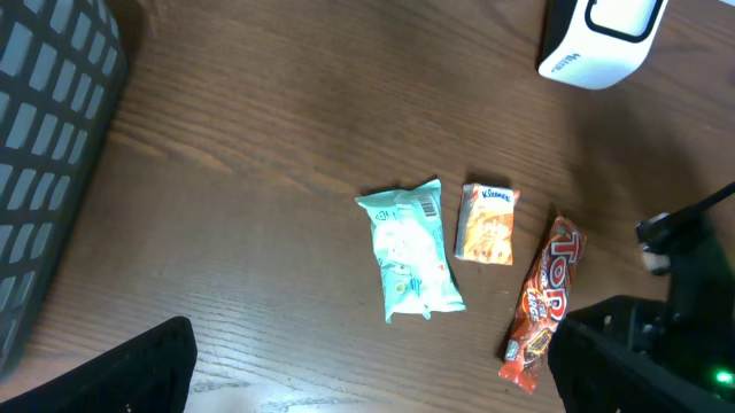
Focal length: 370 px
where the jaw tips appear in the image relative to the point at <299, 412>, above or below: above
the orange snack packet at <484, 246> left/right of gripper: right
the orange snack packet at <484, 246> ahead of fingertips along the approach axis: 22.6 centimetres
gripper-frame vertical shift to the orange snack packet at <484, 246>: 11.3 centimetres down
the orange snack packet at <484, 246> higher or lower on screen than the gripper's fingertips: higher
